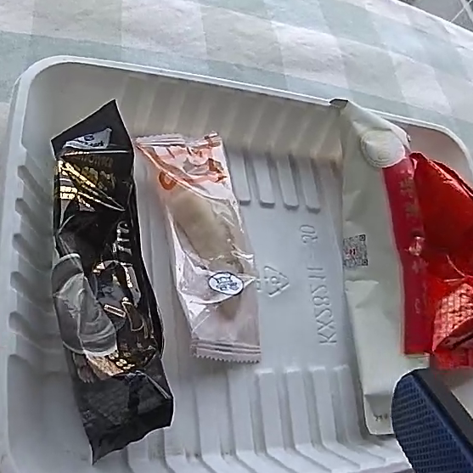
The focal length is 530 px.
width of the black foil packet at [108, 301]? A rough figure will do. 4 cm.
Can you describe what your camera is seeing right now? A white plastic tray on a checked cloth holds several packets, including a black one, a clear one and a red one, with a dark blue textured object at the lower right edge.
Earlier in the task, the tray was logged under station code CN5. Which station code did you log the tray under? The tray was logged under station code CN5.
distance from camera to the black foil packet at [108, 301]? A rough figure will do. 19 cm.
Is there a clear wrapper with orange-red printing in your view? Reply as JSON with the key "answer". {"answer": "yes"}
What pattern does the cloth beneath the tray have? Pale green and white checks
